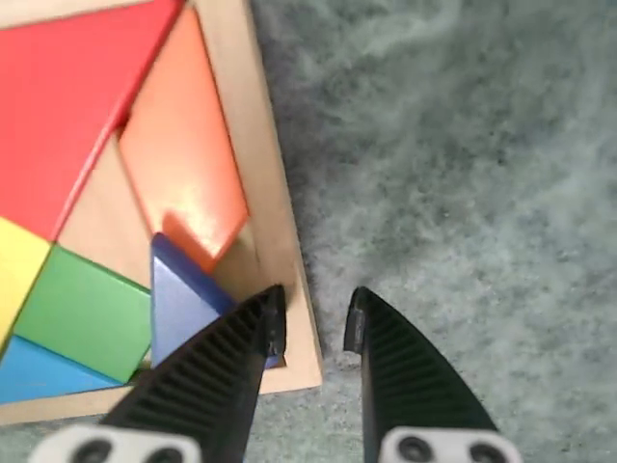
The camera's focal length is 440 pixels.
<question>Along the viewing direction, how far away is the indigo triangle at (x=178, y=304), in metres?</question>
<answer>0.115m.</answer>
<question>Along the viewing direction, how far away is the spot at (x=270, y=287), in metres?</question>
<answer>0.122m.</answer>
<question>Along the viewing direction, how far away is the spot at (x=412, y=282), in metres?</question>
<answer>0.130m.</answer>
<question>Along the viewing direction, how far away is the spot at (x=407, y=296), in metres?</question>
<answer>0.133m.</answer>
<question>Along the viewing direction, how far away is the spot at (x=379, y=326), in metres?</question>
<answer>0.108m.</answer>
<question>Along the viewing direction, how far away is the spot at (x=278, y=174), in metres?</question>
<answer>0.107m.</answer>
